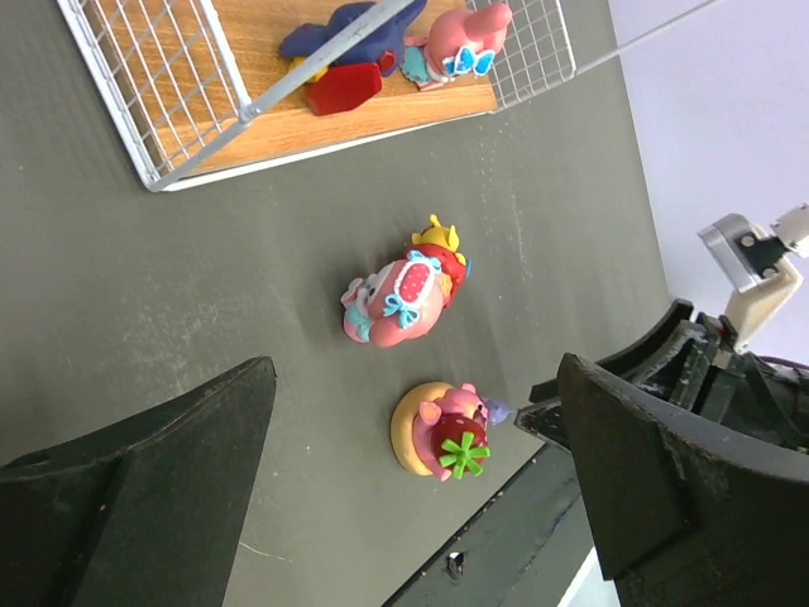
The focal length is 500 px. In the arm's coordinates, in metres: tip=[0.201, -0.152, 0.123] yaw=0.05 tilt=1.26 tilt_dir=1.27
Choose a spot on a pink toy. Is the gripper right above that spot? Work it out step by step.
Pink toy: pixel (463, 46)
Where the gripper would land: (235, 385)
Error right in the picture: about 0.087 m
Error up in the picture: about 0.198 m
Picture right, in the arm's axes = (cos(yaw), sin(yaw)) = (cos(0.05), sin(0.05)) = (0.999, 0.050)
Picture up, in the arm's axes = (-sin(yaw), cos(yaw)) = (-0.050, 0.999)
Move = error right * picture right + error up * picture up = 0.087 * (0.999, 0.050) + 0.198 * (-0.050, 0.999) = (0.077, 0.202) m
Target = tip + move = (0.201, -0.152) + (0.077, 0.202) = (0.278, 0.050) m
Distance to move = sqrt(0.077^2 + 0.202^2) = 0.216 m
Lined up (within 0.02 m)? 0.216 >= 0.02, so no
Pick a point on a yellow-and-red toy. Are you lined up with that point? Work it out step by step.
Yellow-and-red toy: pixel (439, 242)
Where the gripper would land: (235, 385)
Error right in the picture: about 0.106 m
Error up in the picture: about 0.090 m
Picture right, in the arm's axes = (cos(yaw), sin(yaw)) = (cos(0.05), sin(0.05)) = (0.999, 0.050)
Picture up, in the arm's axes = (-sin(yaw), cos(yaw)) = (-0.050, 0.999)
Move = error right * picture right + error up * picture up = 0.106 * (0.999, 0.050) + 0.090 * (-0.050, 0.999) = (0.101, 0.095) m
Target = tip + move = (0.201, -0.152) + (0.101, 0.095) = (0.302, -0.057) m
Distance to move = sqrt(0.101^2 + 0.095^2) = 0.139 m
Lined up (within 0.02 m)? 0.139 >= 0.02, so no
